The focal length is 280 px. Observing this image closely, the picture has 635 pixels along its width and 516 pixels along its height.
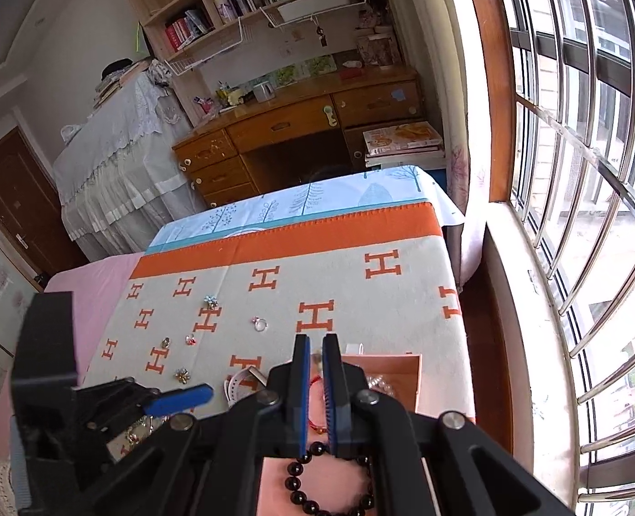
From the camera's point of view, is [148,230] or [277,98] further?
[148,230]

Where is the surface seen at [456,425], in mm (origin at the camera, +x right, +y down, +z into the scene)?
(38, 45, 59)

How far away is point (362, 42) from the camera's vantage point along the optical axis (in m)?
1.065

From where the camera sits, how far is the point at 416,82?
2.781 feet

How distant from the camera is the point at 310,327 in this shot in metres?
0.328

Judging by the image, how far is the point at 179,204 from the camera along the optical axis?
55.35 inches

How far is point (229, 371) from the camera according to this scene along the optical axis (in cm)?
31.9

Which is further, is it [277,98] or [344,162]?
[344,162]

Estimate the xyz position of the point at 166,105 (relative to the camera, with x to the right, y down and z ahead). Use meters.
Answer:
(-0.843, -0.869, 1.225)

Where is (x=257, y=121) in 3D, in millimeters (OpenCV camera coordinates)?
(-255, -592, 1081)

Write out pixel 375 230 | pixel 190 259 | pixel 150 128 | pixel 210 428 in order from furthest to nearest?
pixel 150 128
pixel 190 259
pixel 375 230
pixel 210 428

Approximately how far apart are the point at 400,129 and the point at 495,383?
2.975 ft

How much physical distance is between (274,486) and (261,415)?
21.5cm

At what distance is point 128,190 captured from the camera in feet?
4.307

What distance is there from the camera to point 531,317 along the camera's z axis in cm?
54.5

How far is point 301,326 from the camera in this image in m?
0.335

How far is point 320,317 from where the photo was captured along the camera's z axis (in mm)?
335

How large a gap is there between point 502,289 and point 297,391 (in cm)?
83.1

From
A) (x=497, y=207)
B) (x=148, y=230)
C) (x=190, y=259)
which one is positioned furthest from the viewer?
(x=148, y=230)

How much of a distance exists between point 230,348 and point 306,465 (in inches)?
7.30

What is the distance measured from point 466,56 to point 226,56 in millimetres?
1444

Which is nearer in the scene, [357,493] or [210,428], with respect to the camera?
[210,428]

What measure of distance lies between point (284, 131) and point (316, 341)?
102.6 cm
